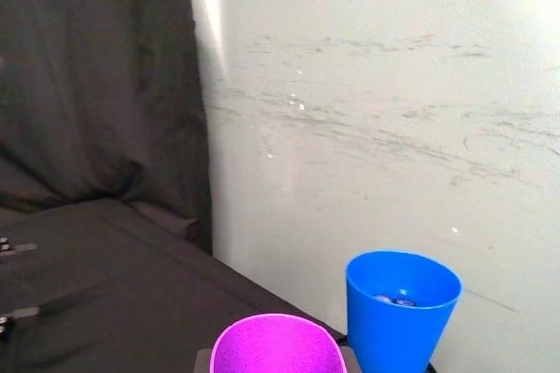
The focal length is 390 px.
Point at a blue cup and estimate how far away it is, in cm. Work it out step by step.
Location: (393, 336)
Opposite edges: (347, 298), (438, 339)
Size in pixels = √((438 - 347)² + (339 - 298)²) = 100 px
True size ≈ 5.2 cm
Distance from the camera = focal length · true size / size in pixels = 390 · 5.2 / 100 = 20.3 cm
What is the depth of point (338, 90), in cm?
65.2
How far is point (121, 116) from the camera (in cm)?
70.5
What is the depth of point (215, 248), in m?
1.145
